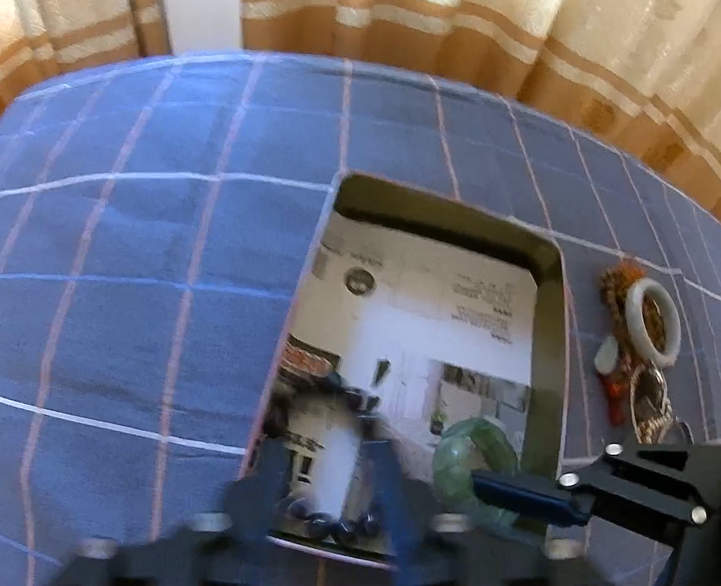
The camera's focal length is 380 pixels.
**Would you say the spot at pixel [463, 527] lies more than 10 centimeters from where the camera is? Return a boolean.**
False

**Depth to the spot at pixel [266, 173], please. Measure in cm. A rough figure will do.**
About 27 centimeters.

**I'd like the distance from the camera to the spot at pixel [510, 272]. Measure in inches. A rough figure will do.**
About 10 inches.

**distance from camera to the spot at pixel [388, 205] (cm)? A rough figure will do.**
About 24 centimeters.

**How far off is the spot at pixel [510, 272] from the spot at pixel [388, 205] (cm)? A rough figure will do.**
About 10 centimeters.

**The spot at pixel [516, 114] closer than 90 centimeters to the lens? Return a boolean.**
True

